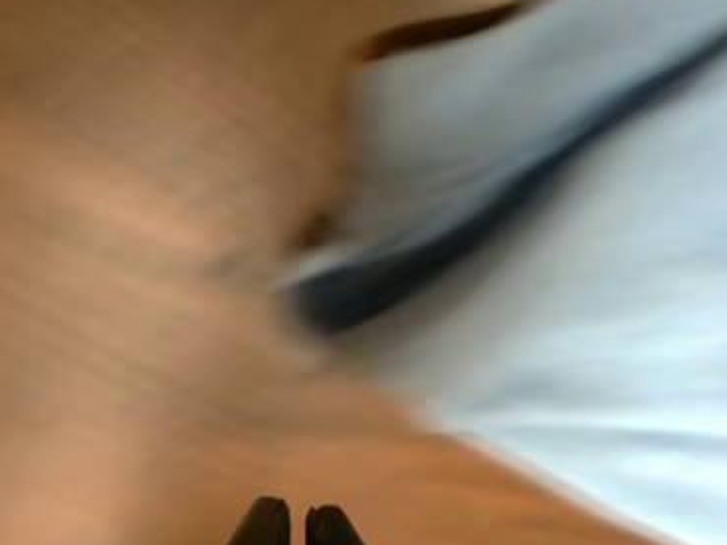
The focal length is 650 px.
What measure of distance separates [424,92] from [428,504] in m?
0.094

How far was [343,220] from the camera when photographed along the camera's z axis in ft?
0.350

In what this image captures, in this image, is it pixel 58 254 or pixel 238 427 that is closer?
pixel 58 254

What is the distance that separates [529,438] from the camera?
0.439 feet

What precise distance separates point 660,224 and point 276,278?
0.207 ft

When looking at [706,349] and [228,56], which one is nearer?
[228,56]

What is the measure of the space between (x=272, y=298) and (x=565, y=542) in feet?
0.307

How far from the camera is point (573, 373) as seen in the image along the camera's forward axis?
0.406ft

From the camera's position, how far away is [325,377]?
126 mm

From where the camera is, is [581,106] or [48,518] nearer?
[581,106]

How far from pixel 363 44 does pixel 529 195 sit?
0.114ft

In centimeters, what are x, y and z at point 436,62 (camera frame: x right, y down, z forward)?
(1.0, -2.9, 9.3)

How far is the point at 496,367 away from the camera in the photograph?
124 mm

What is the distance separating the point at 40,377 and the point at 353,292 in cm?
6.9

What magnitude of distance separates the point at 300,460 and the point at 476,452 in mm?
38

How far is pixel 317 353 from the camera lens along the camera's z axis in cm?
12.2

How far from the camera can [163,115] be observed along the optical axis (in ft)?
0.319

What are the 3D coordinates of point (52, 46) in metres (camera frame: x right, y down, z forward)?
(-0.046, -0.033, 0.091)

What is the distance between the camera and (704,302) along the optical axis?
115 millimetres

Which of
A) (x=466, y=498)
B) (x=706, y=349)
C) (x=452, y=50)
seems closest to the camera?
(x=452, y=50)

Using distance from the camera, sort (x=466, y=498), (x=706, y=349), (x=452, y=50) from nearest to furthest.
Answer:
(x=452, y=50)
(x=706, y=349)
(x=466, y=498)

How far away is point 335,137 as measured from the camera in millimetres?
99

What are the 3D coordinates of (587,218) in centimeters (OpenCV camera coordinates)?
(3.5, -0.8, 10.6)
